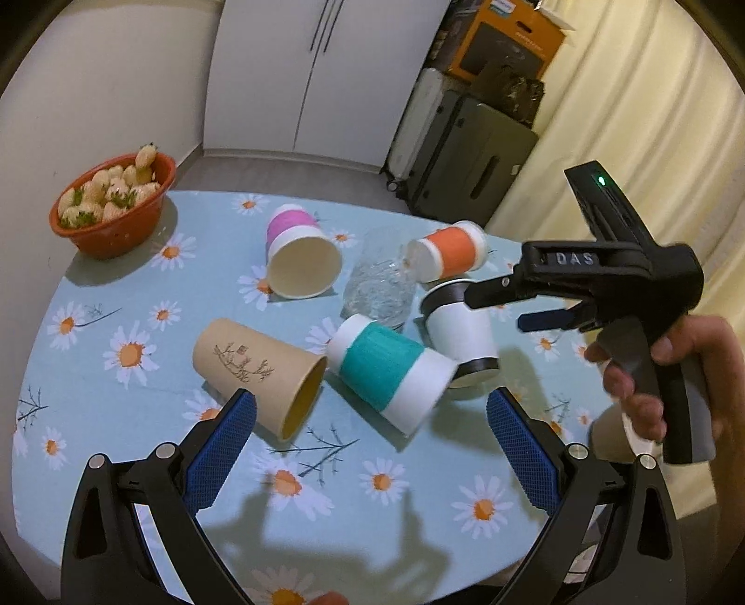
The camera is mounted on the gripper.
Side to side, the width of the pink-banded cup @ (300,258) is about 6.9 cm.
The z-distance from the camera to the white fridge @ (325,74) is 98.8 cm.
The image puts the tan cup @ (258,371) at a depth of 16.8 cm.
Looking through the camera, the daisy tablecloth @ (139,288) is about 22.9 cm away.
Measured from the camera, the teal-banded cup @ (389,374) is 20.1 cm away.
Given the orange-banded cup @ (449,251) and the pink-banded cup @ (300,258), the farther one from the lens is the orange-banded cup.
